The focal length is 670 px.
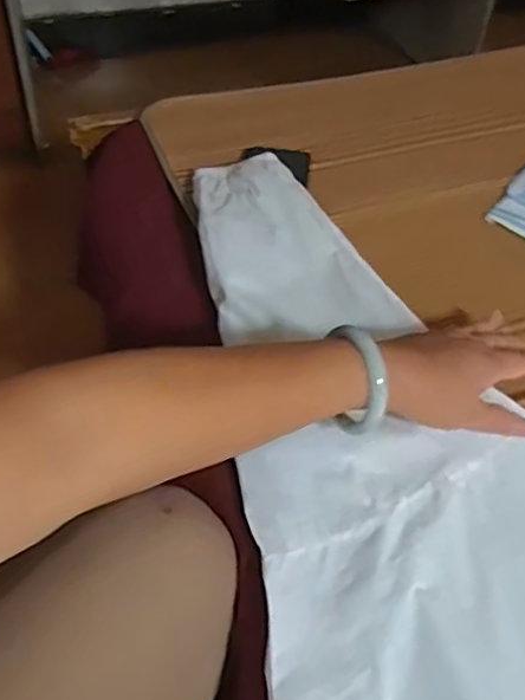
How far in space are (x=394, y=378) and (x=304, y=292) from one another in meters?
0.171

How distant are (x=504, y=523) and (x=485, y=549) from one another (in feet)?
0.088

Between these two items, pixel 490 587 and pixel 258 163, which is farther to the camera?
pixel 258 163

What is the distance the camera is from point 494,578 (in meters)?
0.464

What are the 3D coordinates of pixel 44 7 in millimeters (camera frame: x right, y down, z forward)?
(-622, -972, 1751)

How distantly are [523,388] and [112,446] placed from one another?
35.7cm

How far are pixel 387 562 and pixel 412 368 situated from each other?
4.97 inches

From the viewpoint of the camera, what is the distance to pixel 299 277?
63.1 cm

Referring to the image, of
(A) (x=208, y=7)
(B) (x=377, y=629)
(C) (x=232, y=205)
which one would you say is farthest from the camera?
(A) (x=208, y=7)

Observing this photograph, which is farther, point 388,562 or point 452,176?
point 452,176

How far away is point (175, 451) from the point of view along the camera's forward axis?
0.394m

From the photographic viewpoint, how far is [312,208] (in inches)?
26.92

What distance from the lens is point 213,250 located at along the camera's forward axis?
2.042 ft

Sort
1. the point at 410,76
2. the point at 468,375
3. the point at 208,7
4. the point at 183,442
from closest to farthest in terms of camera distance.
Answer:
the point at 183,442
the point at 468,375
the point at 410,76
the point at 208,7

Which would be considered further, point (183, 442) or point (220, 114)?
point (220, 114)

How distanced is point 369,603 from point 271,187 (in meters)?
0.402

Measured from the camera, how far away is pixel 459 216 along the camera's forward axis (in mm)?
720

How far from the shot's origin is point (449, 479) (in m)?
0.505

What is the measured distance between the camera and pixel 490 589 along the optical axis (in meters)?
0.459

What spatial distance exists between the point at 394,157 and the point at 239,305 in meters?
0.348

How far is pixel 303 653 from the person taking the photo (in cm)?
43.9

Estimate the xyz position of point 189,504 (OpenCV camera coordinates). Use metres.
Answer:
(-0.050, 0.101, 0.481)

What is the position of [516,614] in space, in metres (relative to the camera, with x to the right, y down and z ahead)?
(0.157, 0.159, 0.452)
